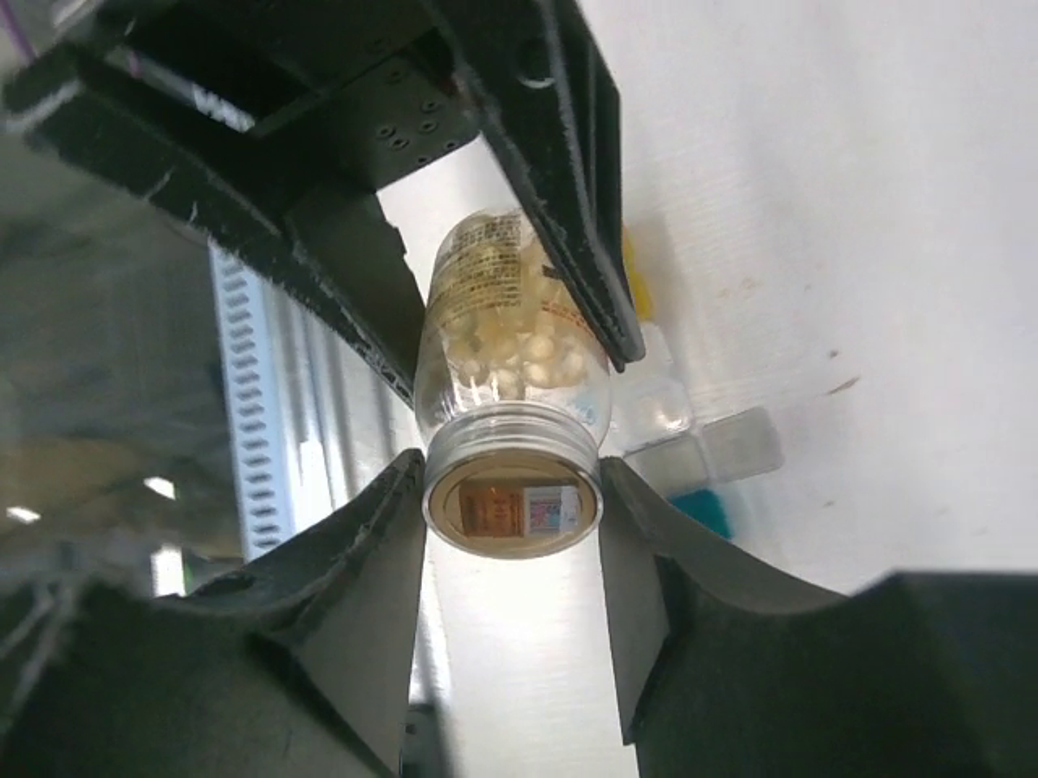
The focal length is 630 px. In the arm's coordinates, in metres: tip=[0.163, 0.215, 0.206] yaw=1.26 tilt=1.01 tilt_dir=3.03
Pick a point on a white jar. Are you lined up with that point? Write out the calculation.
White jar: pixel (513, 368)
Where the gripper would land if lowered straight down: (515, 468)
Error right in the picture ≈ 0.002 m
Error up in the picture ≈ 0.023 m
Picture right, in the arm's axes = (cos(yaw), sin(yaw)) = (cos(1.26), sin(1.26)) = (0.306, 0.952)
Picture up, in the arm's axes = (-sin(yaw), cos(yaw)) = (-0.952, 0.306)
Move = error right * picture right + error up * picture up = 0.002 * (0.306, 0.952) + 0.023 * (-0.952, 0.306) = (-0.021, 0.009) m
New position = tip + move = (0.163, 0.215) + (-0.021, 0.009) = (0.142, 0.224) m
Length of the move = sqrt((-0.021)^2 + 0.009^2) = 0.023 m
Lined up (within 0.02 m)? 0.023 >= 0.02, so no
